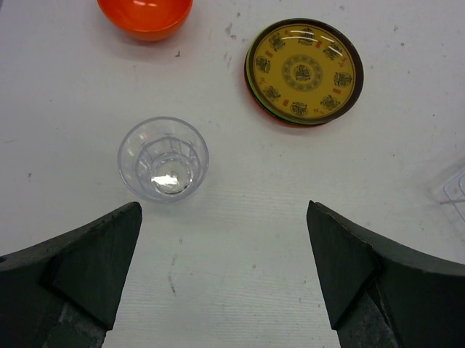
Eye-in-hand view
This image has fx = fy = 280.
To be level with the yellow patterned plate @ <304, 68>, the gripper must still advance 27.7 centimeters.
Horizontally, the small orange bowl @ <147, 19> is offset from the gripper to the left.
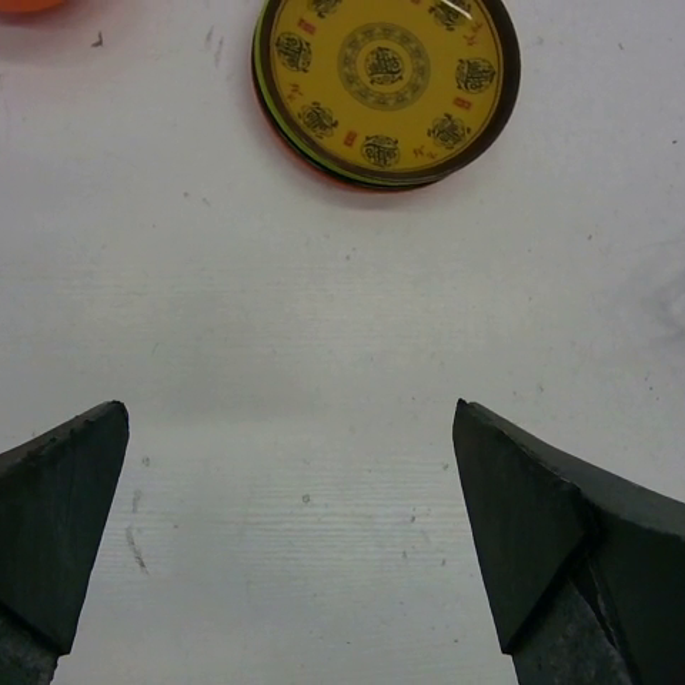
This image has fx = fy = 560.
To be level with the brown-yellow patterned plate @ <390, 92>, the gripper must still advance 24.8 centimeters.
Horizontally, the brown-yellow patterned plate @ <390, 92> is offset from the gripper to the right.
